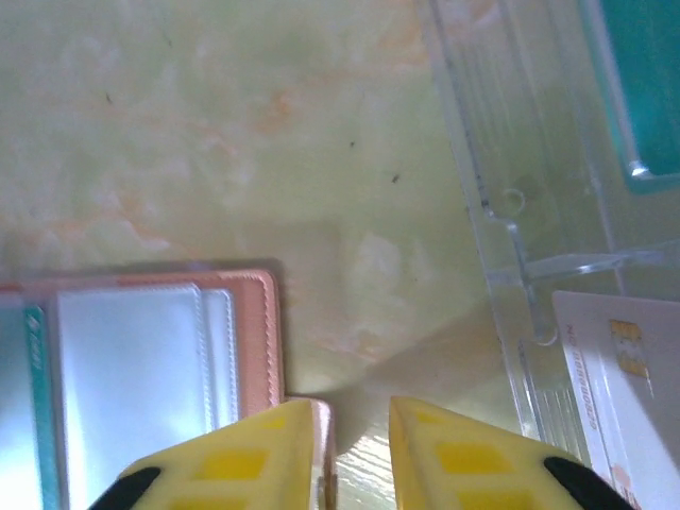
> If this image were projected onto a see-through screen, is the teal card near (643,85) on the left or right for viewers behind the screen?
Left
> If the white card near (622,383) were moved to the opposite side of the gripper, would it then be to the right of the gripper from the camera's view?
No
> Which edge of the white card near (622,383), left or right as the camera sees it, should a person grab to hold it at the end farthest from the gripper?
Right
